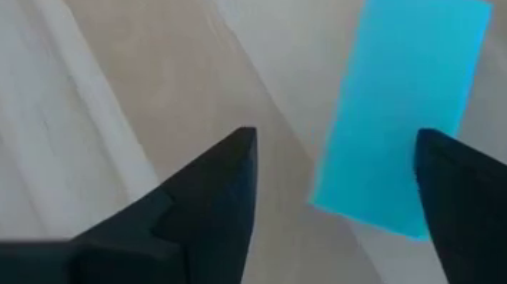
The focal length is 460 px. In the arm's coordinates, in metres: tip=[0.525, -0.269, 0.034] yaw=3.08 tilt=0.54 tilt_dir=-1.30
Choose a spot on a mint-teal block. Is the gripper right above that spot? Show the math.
Mint-teal block: at (402, 103)
Spot straight below the gripper: (338, 156)
Error right in the image ≈ 0.017 m
Error up in the image ≈ 0.014 m
Image right, in the arm's axes = (cos(yaw), sin(yaw)) = (cos(3.08), sin(3.08)) = (-0.998, 0.062)
Image up, in the arm's axes = (-sin(yaw), cos(yaw)) = (-0.062, -0.998)
Move = error right · image right + error up · image up = 0.017 · (-0.998, 0.062) + 0.014 · (-0.062, -0.998) = (-0.018, -0.013) m
Goal = tip + move = (0.525, -0.269) + (-0.018, -0.013) = (0.507, -0.282) m
Distance to move = √((-0.018)² + (-0.013)²) = 0.022 m
Lined up (within 0.02 m)? 0.022 ≥ 0.02, so no
